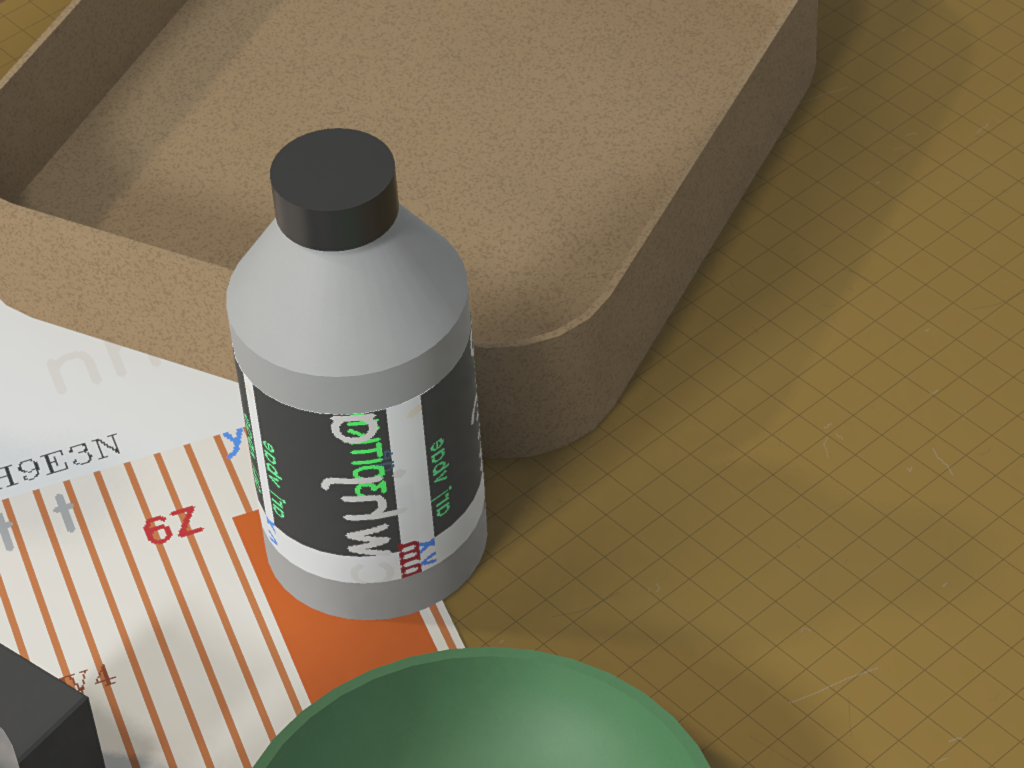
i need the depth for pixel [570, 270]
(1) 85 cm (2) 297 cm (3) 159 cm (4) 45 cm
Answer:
(1)
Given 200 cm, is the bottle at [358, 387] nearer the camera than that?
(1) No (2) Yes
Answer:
(2)
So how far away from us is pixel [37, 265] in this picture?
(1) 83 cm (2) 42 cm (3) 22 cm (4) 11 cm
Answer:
(1)
